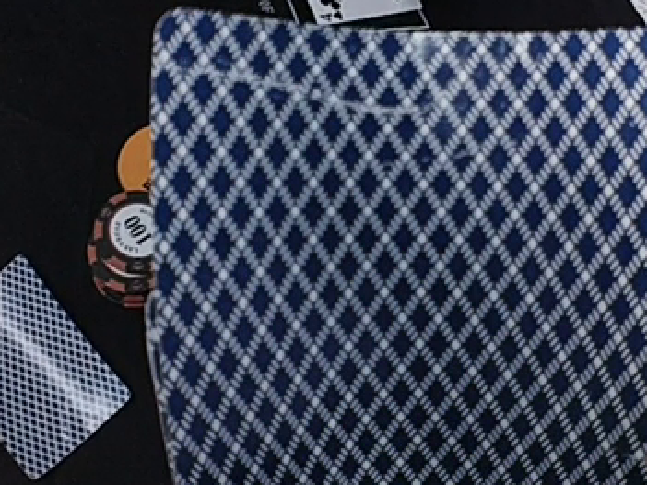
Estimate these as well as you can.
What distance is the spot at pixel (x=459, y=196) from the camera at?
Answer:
approx. 6 cm
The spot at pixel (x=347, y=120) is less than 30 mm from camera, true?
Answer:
nope
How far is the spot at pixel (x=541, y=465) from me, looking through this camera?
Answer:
approx. 6 cm
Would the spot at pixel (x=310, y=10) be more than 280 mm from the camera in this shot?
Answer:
yep
